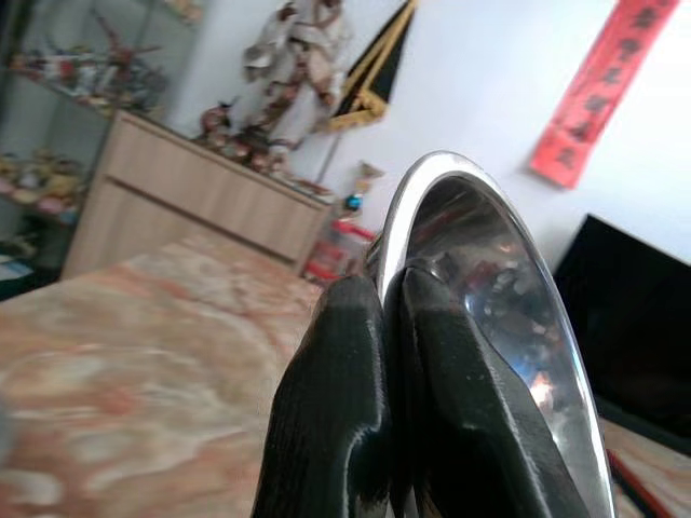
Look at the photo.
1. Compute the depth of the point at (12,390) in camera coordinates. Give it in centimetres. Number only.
32.2
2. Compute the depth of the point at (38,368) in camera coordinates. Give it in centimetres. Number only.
35.3
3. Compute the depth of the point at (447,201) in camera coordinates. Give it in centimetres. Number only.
15.9
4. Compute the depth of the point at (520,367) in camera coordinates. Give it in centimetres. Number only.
20.2
